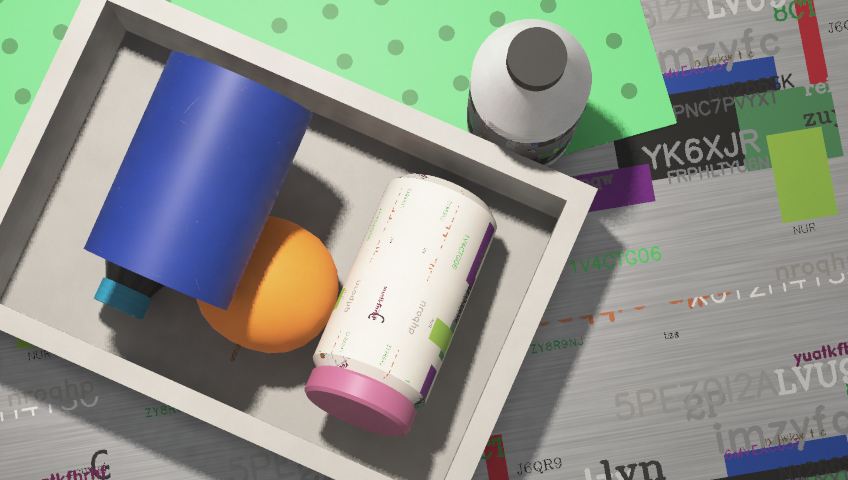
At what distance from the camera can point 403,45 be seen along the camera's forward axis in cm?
113.8

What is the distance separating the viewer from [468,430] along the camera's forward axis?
40.76 inches

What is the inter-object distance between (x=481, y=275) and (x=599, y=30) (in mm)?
161

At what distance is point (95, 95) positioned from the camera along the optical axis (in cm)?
113.0

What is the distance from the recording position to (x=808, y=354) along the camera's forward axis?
1.118m

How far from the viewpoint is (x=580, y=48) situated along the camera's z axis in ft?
3.329

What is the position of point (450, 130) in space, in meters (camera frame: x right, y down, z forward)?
(0.014, -0.059, 1.056)

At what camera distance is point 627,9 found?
114.1 cm

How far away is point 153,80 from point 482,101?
0.225 metres

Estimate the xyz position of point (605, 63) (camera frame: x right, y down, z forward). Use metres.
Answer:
(0.106, -0.103, 1.137)

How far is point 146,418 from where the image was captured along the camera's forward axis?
1.113 metres

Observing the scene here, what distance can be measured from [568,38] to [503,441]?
9.60 inches

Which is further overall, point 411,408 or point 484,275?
point 484,275

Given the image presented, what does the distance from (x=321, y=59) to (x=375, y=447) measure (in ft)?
0.749

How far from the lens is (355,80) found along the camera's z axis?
3.726 feet

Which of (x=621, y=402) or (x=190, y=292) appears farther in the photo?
(x=621, y=402)

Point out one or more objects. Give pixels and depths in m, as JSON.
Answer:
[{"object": "jar", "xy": [401, 304], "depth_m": 1.037}, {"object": "bottle", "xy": [529, 89], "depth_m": 0.974}]

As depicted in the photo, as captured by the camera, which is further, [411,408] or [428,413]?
[428,413]
